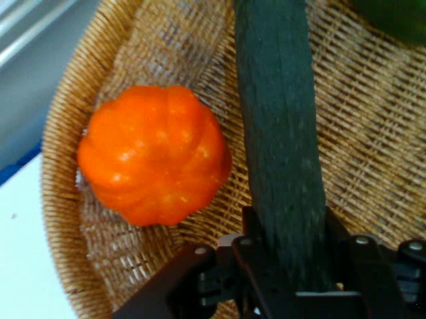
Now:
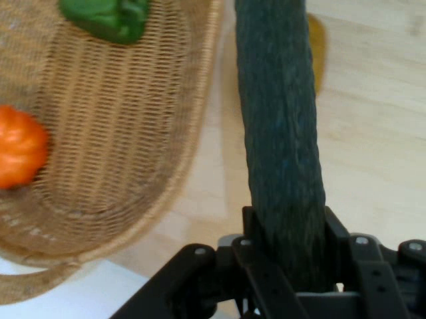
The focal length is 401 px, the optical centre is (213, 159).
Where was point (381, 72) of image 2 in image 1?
out of view
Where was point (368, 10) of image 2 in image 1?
out of view
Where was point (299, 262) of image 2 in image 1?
moved
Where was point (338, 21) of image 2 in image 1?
out of view
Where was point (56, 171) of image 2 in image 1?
[214, 210]
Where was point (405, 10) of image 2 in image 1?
out of view
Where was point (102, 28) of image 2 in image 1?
[408, 13]
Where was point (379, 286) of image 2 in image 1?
on the gripper
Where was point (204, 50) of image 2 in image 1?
out of view
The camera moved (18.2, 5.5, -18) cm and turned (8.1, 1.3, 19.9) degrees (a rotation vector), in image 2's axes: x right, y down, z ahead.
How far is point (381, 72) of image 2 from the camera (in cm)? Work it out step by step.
Same point in image 1: out of view, so can't triangulate
Estimated depth ≈ 39.9 cm
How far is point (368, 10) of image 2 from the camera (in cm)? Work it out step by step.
Same point in image 1: out of view, so can't triangulate
Estimated depth ≈ 41.3 cm
